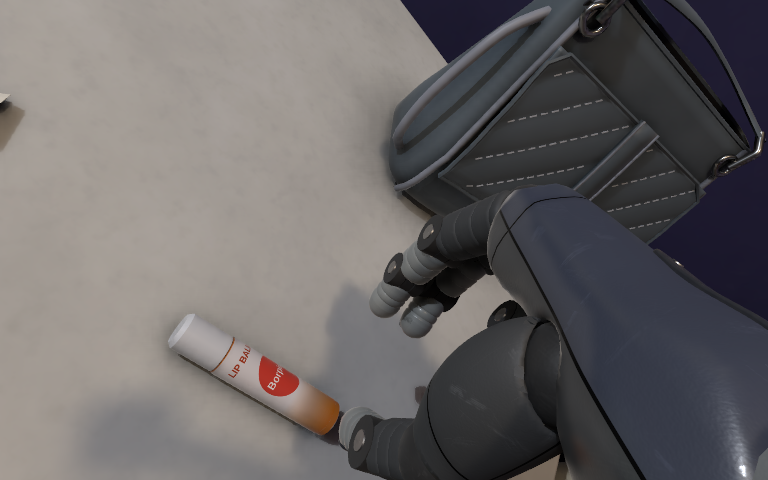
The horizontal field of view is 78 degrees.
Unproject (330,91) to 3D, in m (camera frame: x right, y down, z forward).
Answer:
(-0.039, -0.108, 0.343)

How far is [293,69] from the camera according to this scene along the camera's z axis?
1.071ft

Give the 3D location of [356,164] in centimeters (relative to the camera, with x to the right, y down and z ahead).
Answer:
(-1.9, -5.3, 33.2)

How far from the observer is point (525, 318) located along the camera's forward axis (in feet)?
0.34

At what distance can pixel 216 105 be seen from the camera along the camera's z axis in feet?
0.90

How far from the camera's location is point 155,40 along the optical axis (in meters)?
0.27

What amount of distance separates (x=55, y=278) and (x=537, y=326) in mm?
190

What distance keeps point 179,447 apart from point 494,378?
16.1cm

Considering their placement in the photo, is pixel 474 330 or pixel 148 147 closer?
pixel 148 147

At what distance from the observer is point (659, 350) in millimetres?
73

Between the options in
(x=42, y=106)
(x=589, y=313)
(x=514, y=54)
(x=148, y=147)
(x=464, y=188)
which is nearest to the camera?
(x=589, y=313)

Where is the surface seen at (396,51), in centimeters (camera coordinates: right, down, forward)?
(1.1, -16.7, 41.8)

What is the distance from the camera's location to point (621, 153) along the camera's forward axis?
0.31 m

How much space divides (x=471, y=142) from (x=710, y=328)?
0.801 feet

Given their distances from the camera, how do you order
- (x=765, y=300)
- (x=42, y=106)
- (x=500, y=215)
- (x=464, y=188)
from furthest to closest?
(x=765, y=300), (x=464, y=188), (x=42, y=106), (x=500, y=215)

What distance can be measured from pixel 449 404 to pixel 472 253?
0.07m

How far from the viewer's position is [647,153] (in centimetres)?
32.2

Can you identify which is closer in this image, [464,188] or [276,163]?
[276,163]

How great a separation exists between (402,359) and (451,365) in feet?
0.63

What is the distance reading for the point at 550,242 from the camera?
10.9 centimetres

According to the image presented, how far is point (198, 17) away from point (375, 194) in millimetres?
156

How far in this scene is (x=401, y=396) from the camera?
11.12 inches

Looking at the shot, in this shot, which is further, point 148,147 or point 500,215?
point 148,147
